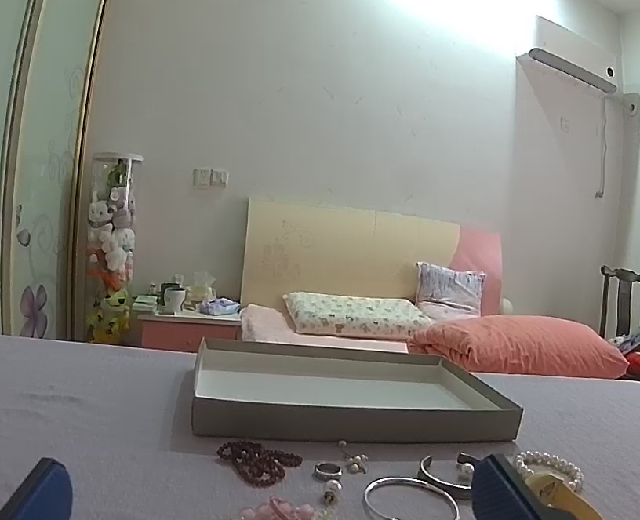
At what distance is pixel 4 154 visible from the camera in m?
1.35

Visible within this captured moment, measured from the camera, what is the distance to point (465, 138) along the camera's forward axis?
8.833 ft

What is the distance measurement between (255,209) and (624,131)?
2.77m

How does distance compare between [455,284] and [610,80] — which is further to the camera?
[610,80]

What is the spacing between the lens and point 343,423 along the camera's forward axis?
40.1 cm

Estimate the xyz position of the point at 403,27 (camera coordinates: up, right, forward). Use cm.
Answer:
(136.7, 50.6, 256.7)

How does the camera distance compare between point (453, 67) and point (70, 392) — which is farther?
point (453, 67)

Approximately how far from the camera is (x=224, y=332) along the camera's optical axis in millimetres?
2103

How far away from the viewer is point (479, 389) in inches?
20.92

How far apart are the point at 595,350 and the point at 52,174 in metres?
2.25

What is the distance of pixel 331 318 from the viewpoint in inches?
81.03

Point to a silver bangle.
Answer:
[411, 506]

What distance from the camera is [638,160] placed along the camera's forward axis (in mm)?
2852

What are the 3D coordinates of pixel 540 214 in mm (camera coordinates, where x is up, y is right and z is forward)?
(324, 1400, 2846)

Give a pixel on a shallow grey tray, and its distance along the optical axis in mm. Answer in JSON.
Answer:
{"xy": [354, 419], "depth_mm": 402}

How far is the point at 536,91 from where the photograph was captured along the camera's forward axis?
2790 millimetres

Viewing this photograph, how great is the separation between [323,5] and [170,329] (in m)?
1.93

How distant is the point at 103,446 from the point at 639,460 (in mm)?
538

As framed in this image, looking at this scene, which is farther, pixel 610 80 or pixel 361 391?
pixel 610 80
